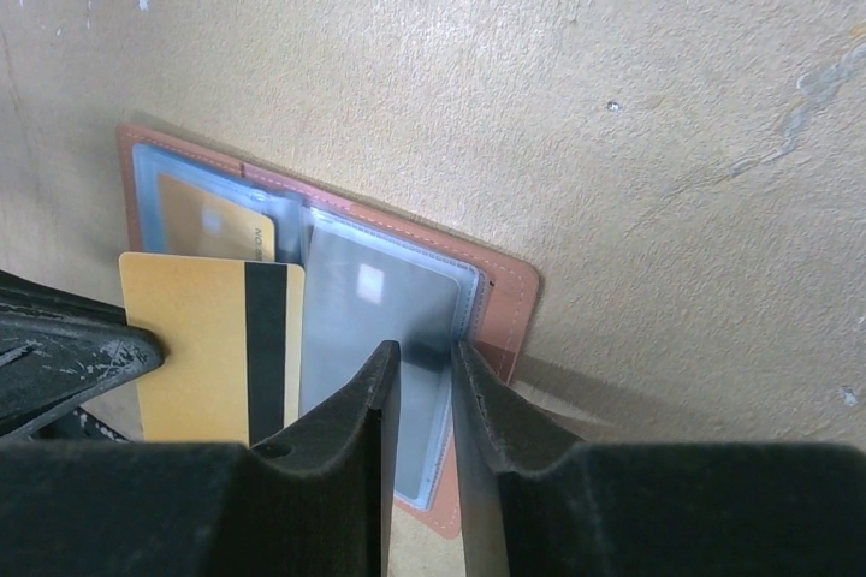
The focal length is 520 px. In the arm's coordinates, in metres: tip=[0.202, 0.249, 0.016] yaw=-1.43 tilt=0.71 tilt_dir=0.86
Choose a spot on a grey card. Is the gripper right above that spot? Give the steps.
Grey card: pixel (362, 325)
Going straight down, the gripper lands at: (432, 345)
Offset right in the image: about -0.025 m
Offset up in the image: about 0.002 m
Image right, in the arm's axes = (cos(yaw), sin(yaw)) = (cos(-1.43), sin(-1.43)) = (0.140, -0.990)
Image up, in the arm's axes = (-sin(yaw), cos(yaw)) = (0.990, 0.140)
Move = offset right * image right + offset up * image up = -0.025 * (0.140, -0.990) + 0.002 * (0.990, 0.140) = (-0.002, 0.025) m
New position = tip + move = (0.202, 0.249) + (-0.002, 0.025) = (0.200, 0.274) m
Distance to move = sqrt((-0.002)^2 + 0.025^2) = 0.025 m
Lined up (within 0.02 m)? 0.025 >= 0.02, so no
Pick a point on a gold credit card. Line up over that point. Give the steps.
Gold credit card: pixel (200, 349)
Going straight down, the gripper lands at: (432, 345)
Offset right in the image: about -0.073 m
Offset up in the image: about -0.009 m
Image right, in the arm's axes = (cos(yaw), sin(yaw)) = (cos(-1.43), sin(-1.43)) = (0.140, -0.990)
Image up, in the arm's axes = (-sin(yaw), cos(yaw)) = (0.990, 0.140)
Move = offset right * image right + offset up * image up = -0.073 * (0.140, -0.990) + (-0.009) * (0.990, 0.140) = (-0.019, 0.071) m
New position = tip + move = (0.202, 0.249) + (-0.019, 0.071) = (0.183, 0.320) m
Distance to move = sqrt((-0.019)^2 + 0.071^2) = 0.073 m
Lined up already (within 0.02 m)? 0.073 >= 0.02, so no
